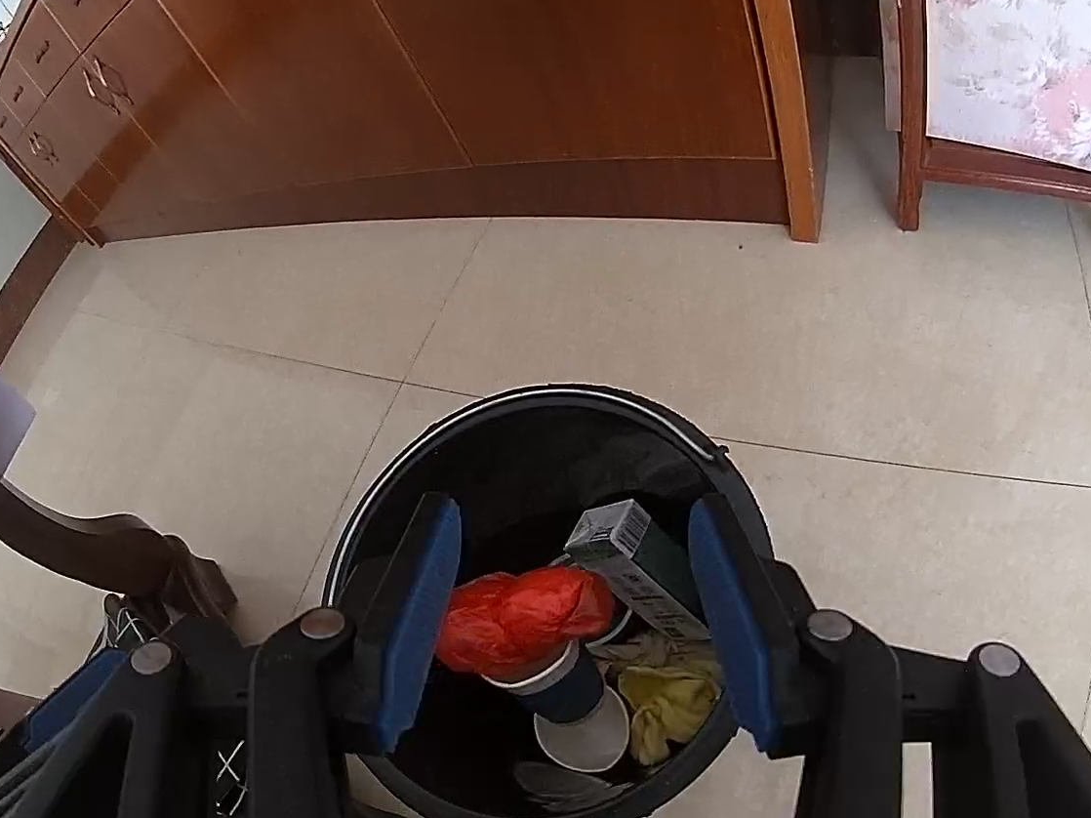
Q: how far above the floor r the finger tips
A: Approx. 15.2 in
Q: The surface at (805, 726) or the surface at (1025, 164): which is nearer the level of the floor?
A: The surface at (1025, 164)
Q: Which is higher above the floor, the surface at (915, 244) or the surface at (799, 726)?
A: The surface at (799, 726)
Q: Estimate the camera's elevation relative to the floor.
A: Approx. 19.9 in
